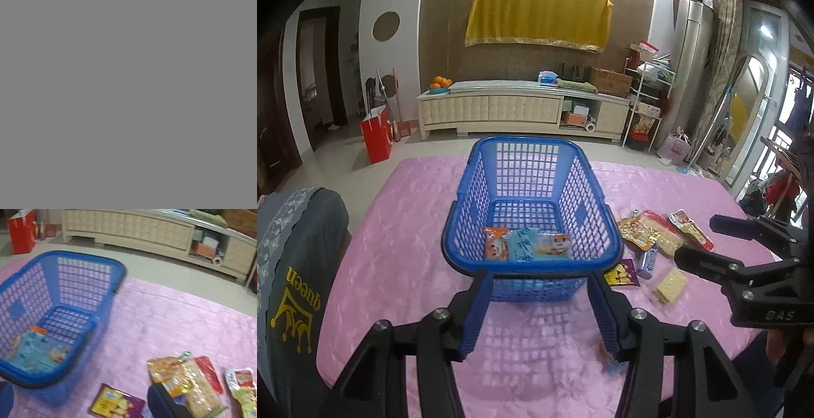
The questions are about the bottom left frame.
Depth of the yellow-orange packet at (168,371) from the viewer? [cm]
33 centimetres

Depth estimate for pixel (119,266), please. [cm]
34 centimetres

Which of the purple packet at (116,406) and pixel (184,361) is the camera farther from?
pixel (184,361)

What is the direct line distance between the yellow-orange packet at (168,371) and pixel (184,361)? [cm]
4 centimetres

How much more distant than pixel (56,359) is pixel (123,301)? [cm]
18 centimetres

